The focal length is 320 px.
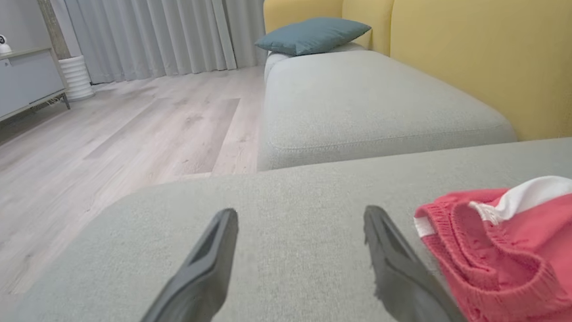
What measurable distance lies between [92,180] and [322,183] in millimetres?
1360

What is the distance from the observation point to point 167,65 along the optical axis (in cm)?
375.7

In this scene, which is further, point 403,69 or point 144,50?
point 144,50

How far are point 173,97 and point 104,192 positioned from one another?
1600 millimetres

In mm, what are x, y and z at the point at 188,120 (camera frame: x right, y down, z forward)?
(-625, -259, 2113)

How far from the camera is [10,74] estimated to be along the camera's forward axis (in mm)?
2212

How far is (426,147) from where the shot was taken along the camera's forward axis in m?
0.655

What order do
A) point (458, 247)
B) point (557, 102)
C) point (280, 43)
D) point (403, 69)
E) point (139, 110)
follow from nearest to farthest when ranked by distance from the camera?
point (458, 247), point (557, 102), point (403, 69), point (280, 43), point (139, 110)

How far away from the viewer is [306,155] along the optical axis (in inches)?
26.04

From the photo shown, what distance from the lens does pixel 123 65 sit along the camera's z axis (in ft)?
12.313

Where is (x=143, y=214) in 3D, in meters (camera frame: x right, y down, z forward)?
(-0.193, 0.072, 0.435)

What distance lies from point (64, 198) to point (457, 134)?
1437 mm

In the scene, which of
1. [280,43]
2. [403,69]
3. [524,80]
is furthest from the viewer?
[280,43]

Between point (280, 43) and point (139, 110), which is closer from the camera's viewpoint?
point (280, 43)

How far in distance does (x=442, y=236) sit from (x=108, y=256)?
34.5 cm

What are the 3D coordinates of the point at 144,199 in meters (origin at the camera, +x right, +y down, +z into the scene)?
(-0.208, 0.057, 0.476)

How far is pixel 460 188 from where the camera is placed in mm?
369

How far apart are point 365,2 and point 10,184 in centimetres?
208.3

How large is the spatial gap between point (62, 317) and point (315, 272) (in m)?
0.237

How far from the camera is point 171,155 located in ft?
5.229

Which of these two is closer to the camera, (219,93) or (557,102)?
(557,102)

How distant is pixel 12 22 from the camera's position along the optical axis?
2.703 meters

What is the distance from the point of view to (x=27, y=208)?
127.8 centimetres
